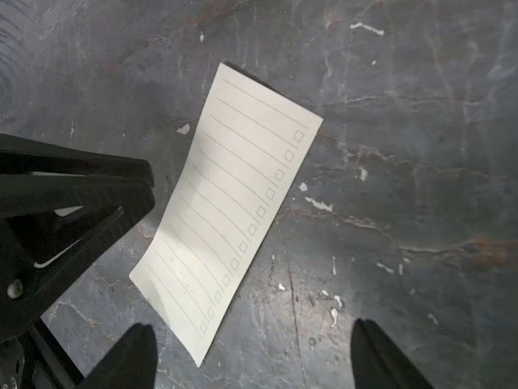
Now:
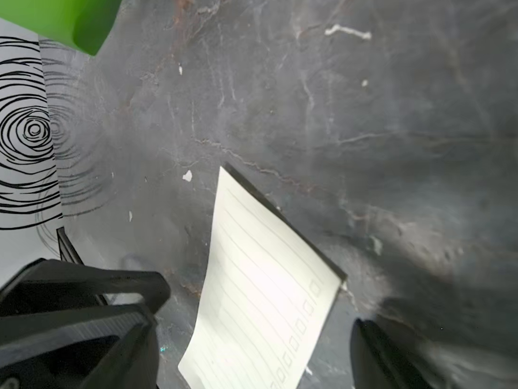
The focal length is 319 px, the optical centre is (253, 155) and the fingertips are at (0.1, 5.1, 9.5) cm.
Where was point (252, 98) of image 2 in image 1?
[275, 66]
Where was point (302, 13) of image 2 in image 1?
[334, 11]
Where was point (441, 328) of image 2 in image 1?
[401, 226]
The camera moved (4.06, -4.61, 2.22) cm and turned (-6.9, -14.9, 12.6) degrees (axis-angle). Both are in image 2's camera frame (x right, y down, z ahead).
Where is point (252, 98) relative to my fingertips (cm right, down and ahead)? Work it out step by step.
In image 1: (275, 66)
Lens distortion: small
With the camera's turn undone = (275, 66) rotated by (6.9, 14.9, -12.6) degrees = (337, 5)
Disparity in y = 5 - 98 = -93 px
Pixels from centre = 5 - 155 = -150 px
Depth = (focal length * move down - pixels from centre * move ahead) / disparity = (319 * (-4.61) - (-150) * 2.22) / (-93) = (-1470.59 - (-333)) / (-93) = -1137.59 / (-93) = 12.2 cm
Right of the camera ≈ 0.0 cm
Down from the camera ≈ -2.0 cm
From the fingertips = (right, down, depth) - fingertips = (0.0, -2.0, 12.2) - (0.1, 5.1, 9.5) = (-0.1, -7.1, 2.7) cm
If I closed now, would that point be between the fingertips? no
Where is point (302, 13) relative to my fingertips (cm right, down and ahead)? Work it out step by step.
In image 1: (334, 11)
Lens distortion: small
With the camera's turn undone = (334, 11) rotated by (6.9, 14.9, -12.6) degrees = (394, -83)
Disparity in y = -83 - 13 = -96 px
Pixels from centre = -83 - 155 = -238 px
Depth = (focal length * move down - pixels from centre * move ahead) / disparity = (319 * (-4.61) - (-238) * 2.22) / (-96) = (-1470.59 - (-528.36)) / (-96) = -942.23 / (-96) = 9.8 cm
Right of the camera ≈ 1.5 cm
Down from the camera ≈ -4.1 cm
From the fingertips = (right, down, depth) - fingertips = (1.5, -4.1, 9.8) - (0.1, 5.1, 9.5) = (1.4, -9.2, 0.3) cm
If I closed now, would that point be between the fingertips? no
